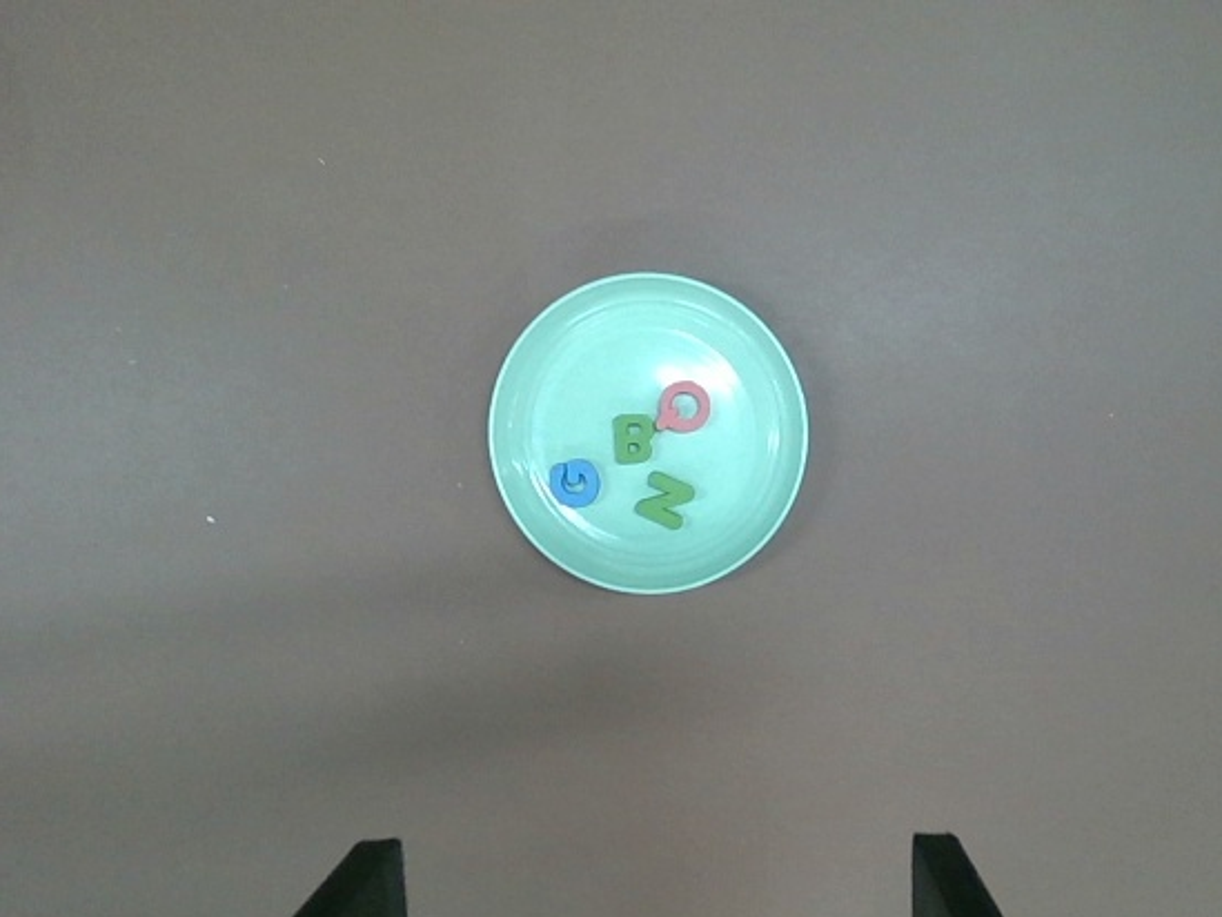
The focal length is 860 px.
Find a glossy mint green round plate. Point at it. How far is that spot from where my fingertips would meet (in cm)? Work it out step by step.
Where the fingertips would meet: pixel (658, 851), depth ≈ 16.4 cm
Glossy mint green round plate: pixel (648, 421), depth ≈ 54.9 cm
Forward = object depth - fingertip depth = 54.9 - 16.4 = 38.5 cm
Right of the fingertips ≈ -3.2 cm
Down from the fingertips ≈ -13.4 cm
Distance = √(forward² + right² + down²) = √(38.5² + (-3.2)² + (-13.4)²) = 40.9 cm
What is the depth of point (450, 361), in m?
0.552
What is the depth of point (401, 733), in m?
0.582
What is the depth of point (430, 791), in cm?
58.7
